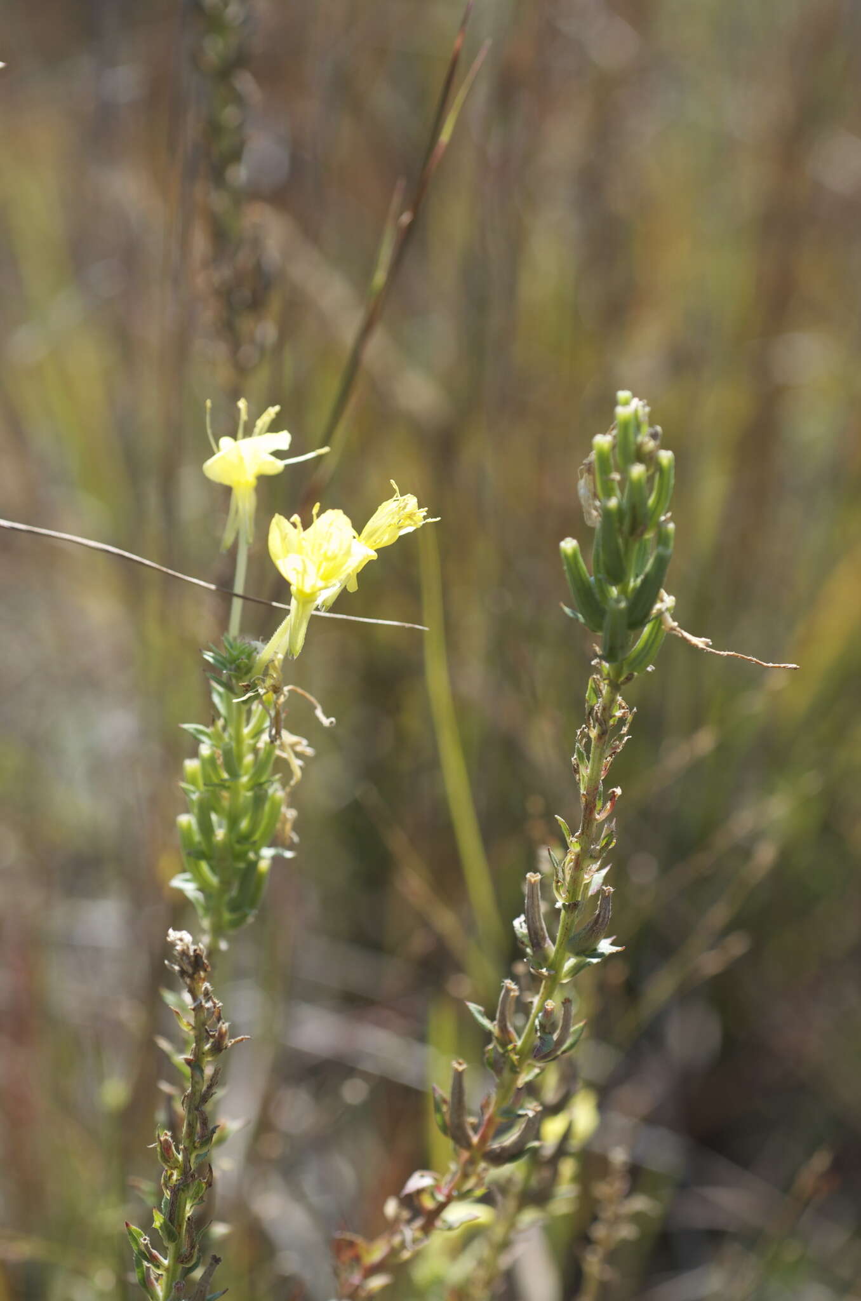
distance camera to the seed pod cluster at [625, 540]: 31.8 cm
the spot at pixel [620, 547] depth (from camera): 31.8 cm
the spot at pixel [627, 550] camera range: 31.9 cm
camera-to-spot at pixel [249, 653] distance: 34.5 cm
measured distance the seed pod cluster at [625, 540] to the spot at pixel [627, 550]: 0.2 cm
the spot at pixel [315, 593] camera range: 32.8 cm
